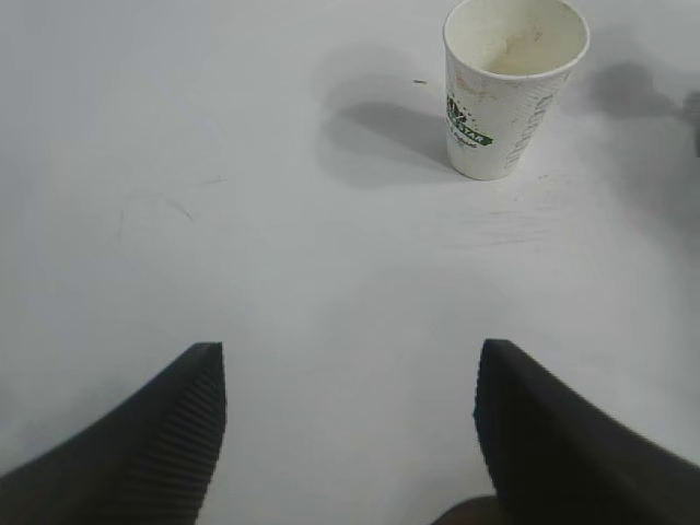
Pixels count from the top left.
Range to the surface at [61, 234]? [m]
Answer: Its depth is about 0.435 m.
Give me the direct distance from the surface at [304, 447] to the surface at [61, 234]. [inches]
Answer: Estimated: 9.9 in.
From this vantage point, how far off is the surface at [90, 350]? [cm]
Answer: The depth is 38.7 cm.
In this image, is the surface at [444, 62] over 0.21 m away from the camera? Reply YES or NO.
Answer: YES
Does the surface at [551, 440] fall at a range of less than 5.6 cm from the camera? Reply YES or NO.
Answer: NO
